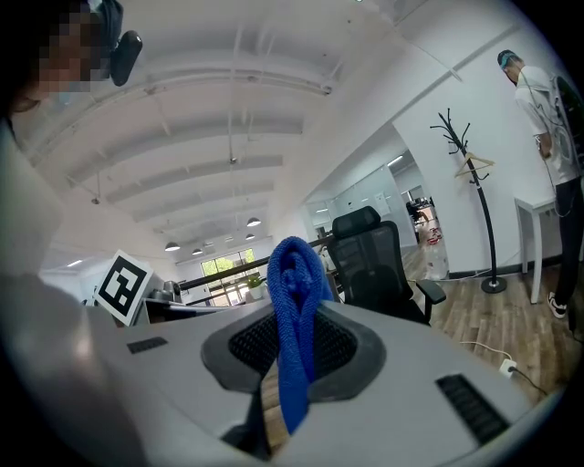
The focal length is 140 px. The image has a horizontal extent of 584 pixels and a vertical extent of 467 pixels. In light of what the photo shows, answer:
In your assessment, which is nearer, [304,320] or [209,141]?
[304,320]

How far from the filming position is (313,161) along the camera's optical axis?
2.949 m

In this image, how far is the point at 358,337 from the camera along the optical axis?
0.056 m

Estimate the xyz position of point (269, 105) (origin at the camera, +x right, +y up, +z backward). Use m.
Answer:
(-0.501, 2.457, -2.086)

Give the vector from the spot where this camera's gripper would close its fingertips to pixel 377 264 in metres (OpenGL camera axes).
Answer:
(0.582, -0.177, -0.770)

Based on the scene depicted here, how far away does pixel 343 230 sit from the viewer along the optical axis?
3.321 feet

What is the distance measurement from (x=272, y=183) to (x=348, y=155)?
3651mm

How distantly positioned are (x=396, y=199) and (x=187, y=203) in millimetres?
6552

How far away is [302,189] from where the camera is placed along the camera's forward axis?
367.8 cm

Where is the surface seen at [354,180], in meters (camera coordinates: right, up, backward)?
(1.944, 1.728, -4.201)

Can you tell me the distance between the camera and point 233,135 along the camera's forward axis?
237.1 cm

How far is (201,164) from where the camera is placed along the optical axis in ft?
10.076

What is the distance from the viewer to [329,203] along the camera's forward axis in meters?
5.358

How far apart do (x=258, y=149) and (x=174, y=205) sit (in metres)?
3.454

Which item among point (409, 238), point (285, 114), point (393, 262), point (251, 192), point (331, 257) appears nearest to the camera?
point (393, 262)

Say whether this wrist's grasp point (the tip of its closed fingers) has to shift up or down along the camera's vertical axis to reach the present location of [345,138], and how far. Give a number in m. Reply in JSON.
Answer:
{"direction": "up", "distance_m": 1.658}

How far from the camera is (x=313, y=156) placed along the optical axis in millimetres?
2893

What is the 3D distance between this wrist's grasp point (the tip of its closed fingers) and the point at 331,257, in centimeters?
98.0

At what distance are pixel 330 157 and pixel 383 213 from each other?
253.5 centimetres

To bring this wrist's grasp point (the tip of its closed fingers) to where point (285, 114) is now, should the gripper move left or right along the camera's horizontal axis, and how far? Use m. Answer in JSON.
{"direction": "left", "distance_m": 0.217}

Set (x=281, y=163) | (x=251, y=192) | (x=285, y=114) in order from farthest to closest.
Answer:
(x=251, y=192) → (x=281, y=163) → (x=285, y=114)

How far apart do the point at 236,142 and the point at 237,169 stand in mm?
922

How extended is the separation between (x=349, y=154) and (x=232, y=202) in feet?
14.721

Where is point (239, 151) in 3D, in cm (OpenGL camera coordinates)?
(-145.4, 209.1, -314.2)

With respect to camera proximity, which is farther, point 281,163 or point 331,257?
point 281,163

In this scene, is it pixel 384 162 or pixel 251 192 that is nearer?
pixel 384 162

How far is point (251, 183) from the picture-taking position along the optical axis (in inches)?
183.76
